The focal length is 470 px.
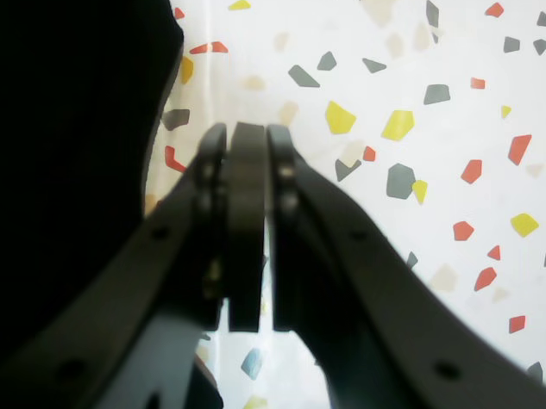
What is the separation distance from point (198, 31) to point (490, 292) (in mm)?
162

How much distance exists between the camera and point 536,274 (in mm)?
213

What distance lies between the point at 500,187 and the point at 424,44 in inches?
2.72

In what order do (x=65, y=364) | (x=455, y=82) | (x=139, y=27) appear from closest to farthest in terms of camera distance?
(x=65, y=364)
(x=139, y=27)
(x=455, y=82)

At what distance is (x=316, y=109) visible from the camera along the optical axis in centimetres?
18.4

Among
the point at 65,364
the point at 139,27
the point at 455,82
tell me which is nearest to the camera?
the point at 65,364

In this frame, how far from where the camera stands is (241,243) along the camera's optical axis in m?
0.090

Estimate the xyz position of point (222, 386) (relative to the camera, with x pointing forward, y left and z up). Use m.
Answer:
(0.183, 0.020, -0.071)

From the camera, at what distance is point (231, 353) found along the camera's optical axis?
18.3cm

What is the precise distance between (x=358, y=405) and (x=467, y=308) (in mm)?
151

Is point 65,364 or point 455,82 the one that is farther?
point 455,82

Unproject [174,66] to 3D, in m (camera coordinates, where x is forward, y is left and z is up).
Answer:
(0.170, 0.036, 0.050)

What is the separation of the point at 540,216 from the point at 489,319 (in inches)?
1.99

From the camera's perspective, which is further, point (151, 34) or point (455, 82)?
point (455, 82)

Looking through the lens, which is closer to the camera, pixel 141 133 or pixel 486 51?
pixel 141 133

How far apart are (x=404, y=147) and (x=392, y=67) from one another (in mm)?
32

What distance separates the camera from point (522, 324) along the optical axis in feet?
0.700

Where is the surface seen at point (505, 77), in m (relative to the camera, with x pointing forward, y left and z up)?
(0.202, -0.098, 0.054)

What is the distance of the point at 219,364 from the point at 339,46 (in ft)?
0.433

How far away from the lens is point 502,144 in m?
0.204

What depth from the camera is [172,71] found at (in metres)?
0.169

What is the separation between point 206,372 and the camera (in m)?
0.180

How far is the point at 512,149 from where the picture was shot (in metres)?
0.206
